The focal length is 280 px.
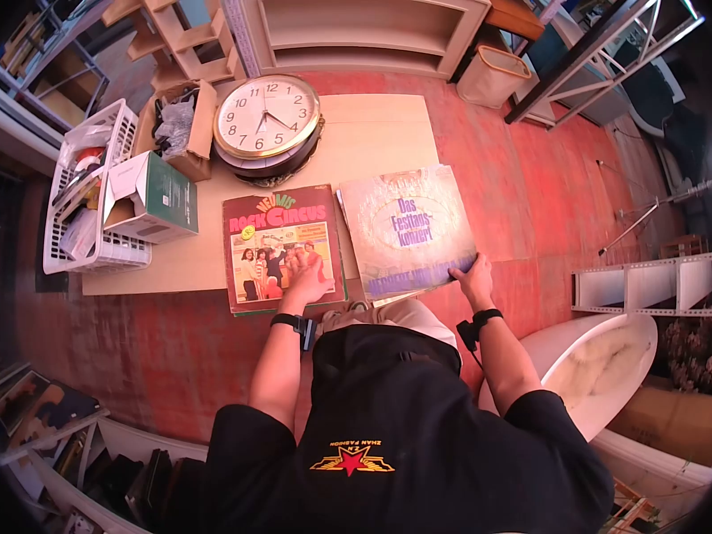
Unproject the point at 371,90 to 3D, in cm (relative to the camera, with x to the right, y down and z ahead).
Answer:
(9.9, -116.0, 153.5)

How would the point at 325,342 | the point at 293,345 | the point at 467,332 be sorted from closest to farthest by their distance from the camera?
the point at 293,345, the point at 467,332, the point at 325,342

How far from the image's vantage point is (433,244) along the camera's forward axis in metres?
0.687

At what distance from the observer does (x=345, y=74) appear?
1.489 m

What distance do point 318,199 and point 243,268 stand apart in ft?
0.890

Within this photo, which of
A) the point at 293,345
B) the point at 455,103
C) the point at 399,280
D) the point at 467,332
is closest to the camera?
the point at 293,345

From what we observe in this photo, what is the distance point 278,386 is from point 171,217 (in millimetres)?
462

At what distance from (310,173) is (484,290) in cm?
53.0

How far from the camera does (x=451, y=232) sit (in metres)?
0.690

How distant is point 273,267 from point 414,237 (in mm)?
369

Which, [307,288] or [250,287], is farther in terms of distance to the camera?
[250,287]

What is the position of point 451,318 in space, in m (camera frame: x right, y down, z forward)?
(0.529, 0.288, 1.454)

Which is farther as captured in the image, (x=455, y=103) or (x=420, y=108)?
(x=455, y=103)

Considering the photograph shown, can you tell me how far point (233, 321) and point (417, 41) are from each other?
2.022 metres

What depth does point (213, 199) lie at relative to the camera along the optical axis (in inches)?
27.34

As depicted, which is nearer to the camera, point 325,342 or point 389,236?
point 325,342

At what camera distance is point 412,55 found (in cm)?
139.9

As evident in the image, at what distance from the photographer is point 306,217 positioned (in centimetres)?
70.9

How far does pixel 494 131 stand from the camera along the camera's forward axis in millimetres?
1545

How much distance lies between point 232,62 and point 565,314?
2.739 m

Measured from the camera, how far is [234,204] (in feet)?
2.282

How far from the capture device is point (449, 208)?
0.692 meters

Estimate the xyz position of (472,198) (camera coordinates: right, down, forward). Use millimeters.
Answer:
(718, -422, 1553)
